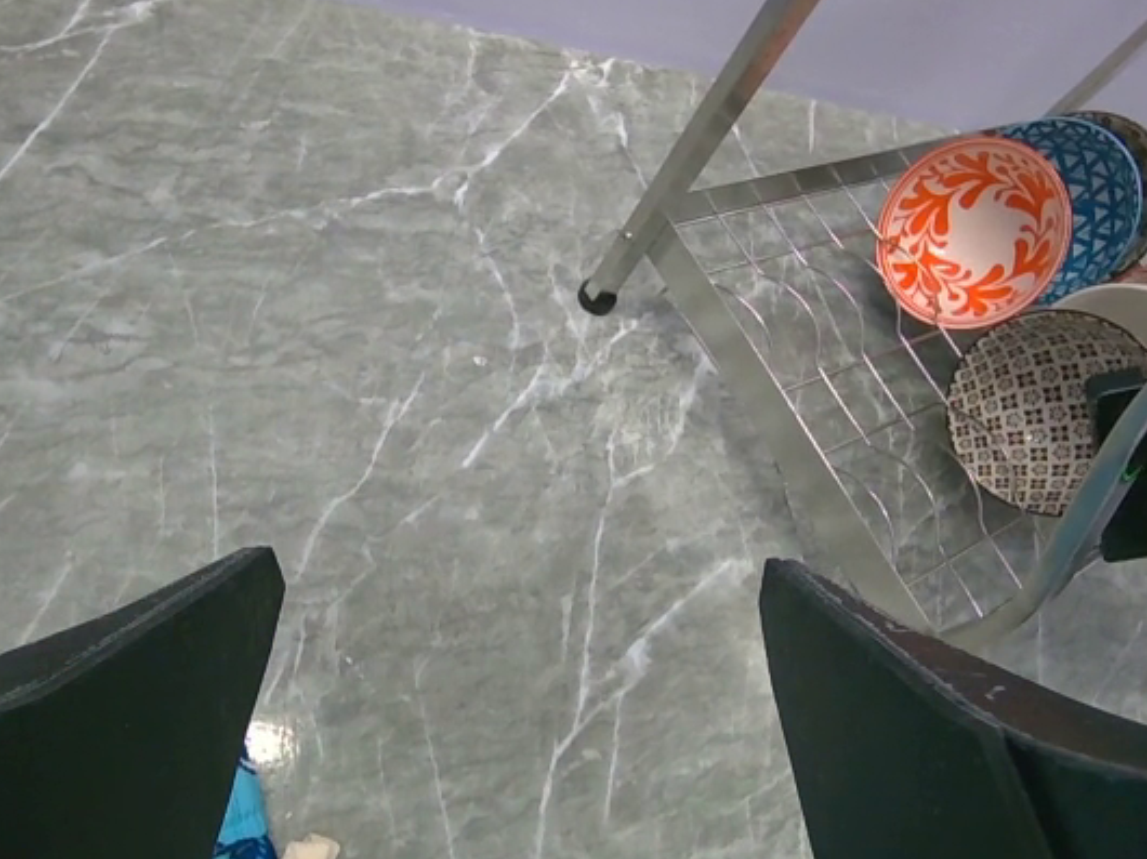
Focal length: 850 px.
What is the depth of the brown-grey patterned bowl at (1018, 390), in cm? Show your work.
True size ~ 11.2 cm
Edge pixels: (981, 485), (1088, 317)
Apparent size = sqrt((1088 - 981)**2 + (485 - 317)**2) = 199 px
Depth = focal length * true size / apparent size = 850 * 11.2 / 199 = 47.8 cm
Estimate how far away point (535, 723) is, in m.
0.40
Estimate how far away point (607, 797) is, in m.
0.39
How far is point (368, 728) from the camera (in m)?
0.37
